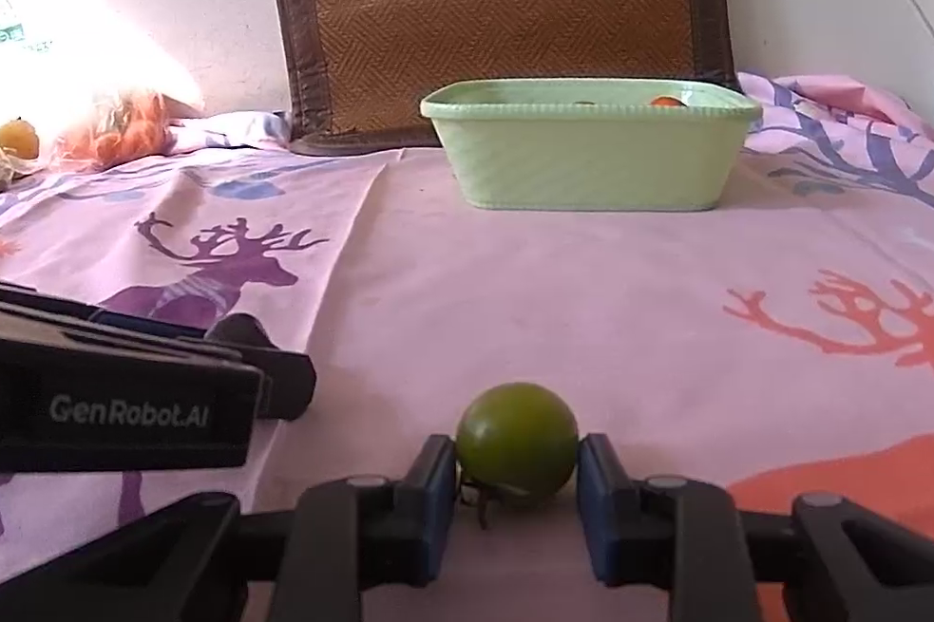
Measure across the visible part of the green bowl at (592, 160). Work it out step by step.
Actual span ~ 14.8 cm
Edges: (442, 144), (743, 144)
Span in the image = 743 - 442 = 301 px
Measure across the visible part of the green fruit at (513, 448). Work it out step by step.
Actual span ~ 2.6 cm
Edges: (492, 387), (535, 507)
Span in the image = sqrt((535 - 492)**2 + (507 - 387)**2) = 127 px
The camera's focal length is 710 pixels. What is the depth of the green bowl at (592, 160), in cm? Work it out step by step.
Depth = focal length * actual span / span in the image = 710 * 14.8 / 301 = 34.9 cm
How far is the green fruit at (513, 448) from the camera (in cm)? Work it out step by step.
Depth = focal length * actual span / span in the image = 710 * 2.6 / 127 = 14.5 cm
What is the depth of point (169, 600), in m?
0.061
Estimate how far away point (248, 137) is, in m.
0.581
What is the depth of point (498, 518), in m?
0.142
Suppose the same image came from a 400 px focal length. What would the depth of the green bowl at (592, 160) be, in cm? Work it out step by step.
Depth = focal length * actual span / span in the image = 400 * 14.8 / 301 = 19.7 cm
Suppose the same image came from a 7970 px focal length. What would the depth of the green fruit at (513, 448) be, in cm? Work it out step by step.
Depth = focal length * actual span / span in the image = 7970 * 2.6 / 127 = 163.2 cm
